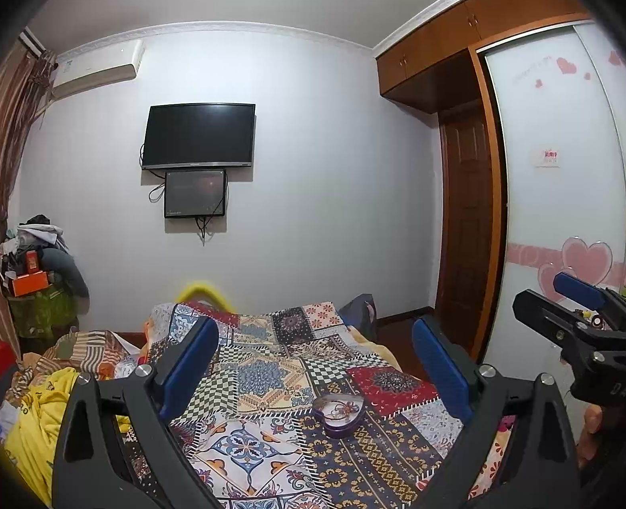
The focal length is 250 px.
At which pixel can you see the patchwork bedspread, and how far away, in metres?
(275, 376), 0.517 metres

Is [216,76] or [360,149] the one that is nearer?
[216,76]

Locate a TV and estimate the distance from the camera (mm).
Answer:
(198, 136), 1269 mm

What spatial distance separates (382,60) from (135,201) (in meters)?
2.24

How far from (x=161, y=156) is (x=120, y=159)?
13.79 inches

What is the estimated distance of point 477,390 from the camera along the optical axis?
0.204 ft

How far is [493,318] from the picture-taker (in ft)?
3.39

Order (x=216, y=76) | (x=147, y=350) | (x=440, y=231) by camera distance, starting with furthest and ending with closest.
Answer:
(x=440, y=231) → (x=216, y=76) → (x=147, y=350)

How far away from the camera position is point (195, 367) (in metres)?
0.09

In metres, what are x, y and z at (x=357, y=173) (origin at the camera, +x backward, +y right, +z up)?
(-1.764, 0.334, 0.611)

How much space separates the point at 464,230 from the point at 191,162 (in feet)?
7.00

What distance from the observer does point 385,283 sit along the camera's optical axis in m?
2.01

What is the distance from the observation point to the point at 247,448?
0.28 metres

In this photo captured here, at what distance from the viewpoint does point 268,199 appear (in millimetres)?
1561

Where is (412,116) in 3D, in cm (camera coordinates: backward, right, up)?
(-189.3, 91.9, 128.1)

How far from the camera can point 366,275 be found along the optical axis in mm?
1921

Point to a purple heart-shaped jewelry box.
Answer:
[338,415]

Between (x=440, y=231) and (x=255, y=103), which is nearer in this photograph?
(x=255, y=103)

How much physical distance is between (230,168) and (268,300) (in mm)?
913

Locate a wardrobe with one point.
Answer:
(555, 192)

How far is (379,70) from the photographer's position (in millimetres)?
1679

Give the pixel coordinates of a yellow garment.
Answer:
(31, 424)
